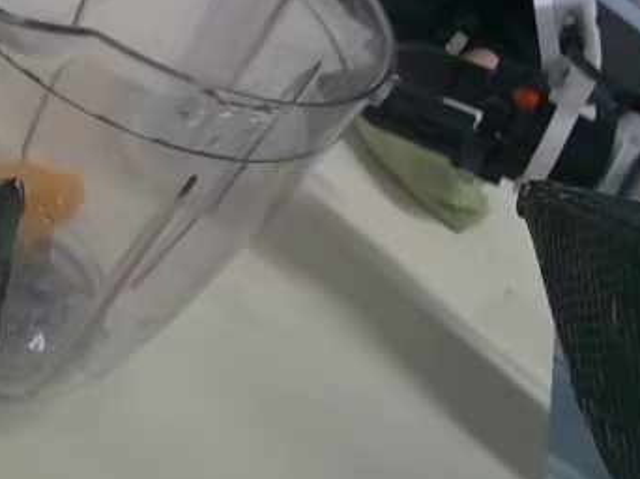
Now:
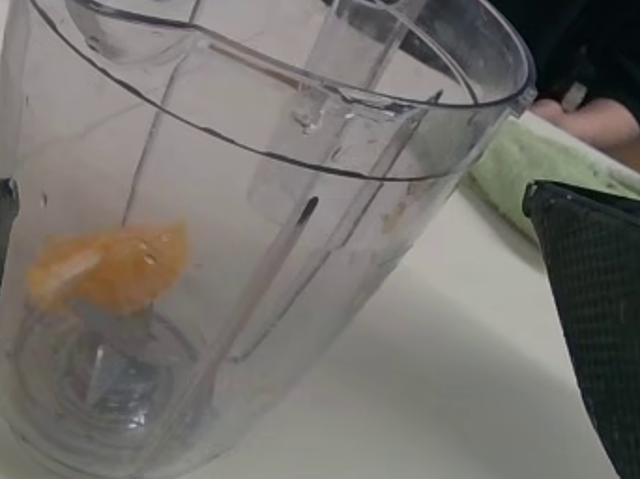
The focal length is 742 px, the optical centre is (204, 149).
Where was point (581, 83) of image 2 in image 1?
[463, 33]
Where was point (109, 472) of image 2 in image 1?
[8, 387]
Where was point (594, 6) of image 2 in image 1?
out of view
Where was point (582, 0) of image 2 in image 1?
out of view
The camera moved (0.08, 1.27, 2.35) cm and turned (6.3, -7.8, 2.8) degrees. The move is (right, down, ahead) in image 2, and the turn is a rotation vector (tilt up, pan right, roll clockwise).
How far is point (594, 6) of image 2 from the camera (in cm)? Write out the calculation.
Match in image 1: out of view, so can't triangulate
Depth ≈ 88.4 cm
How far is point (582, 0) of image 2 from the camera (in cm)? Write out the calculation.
Match in image 1: out of view, so can't triangulate
Depth ≈ 87.5 cm
